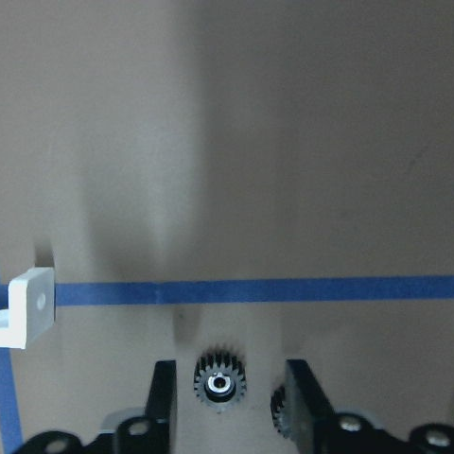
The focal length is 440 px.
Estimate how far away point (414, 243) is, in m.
0.18
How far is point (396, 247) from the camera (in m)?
0.18
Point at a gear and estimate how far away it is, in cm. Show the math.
Position in the image: (219, 382)
Endpoints: (219, 352), (219, 411)
Span in the image = 411 - 352 = 59 px
Physical span ≈ 2.7 cm
Depth = focal length * physical span / span in the image = 440 * 2.7 / 59 = 20.1 cm
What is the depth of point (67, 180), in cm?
17.7
